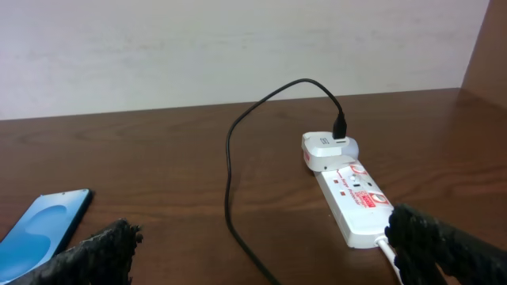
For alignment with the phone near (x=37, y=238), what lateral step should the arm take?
24.4 centimeters left.

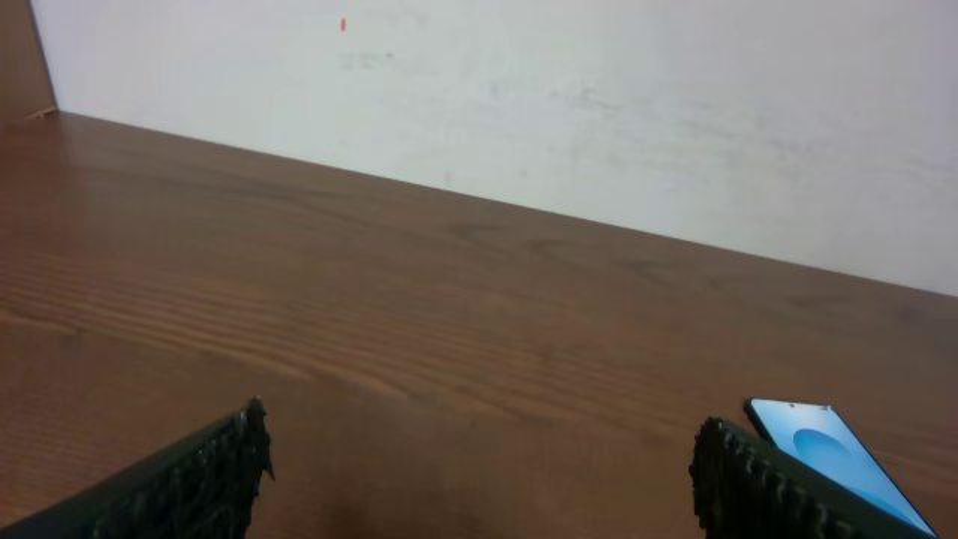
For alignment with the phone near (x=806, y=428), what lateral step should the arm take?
23.9 centimeters right.

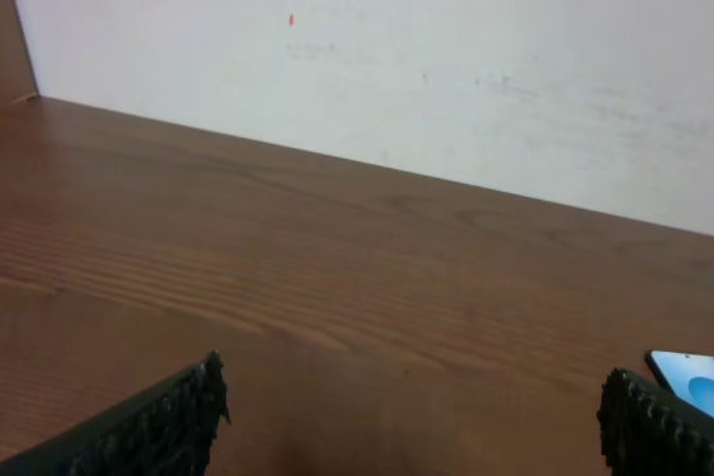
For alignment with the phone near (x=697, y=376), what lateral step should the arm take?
23.8 centimeters right.

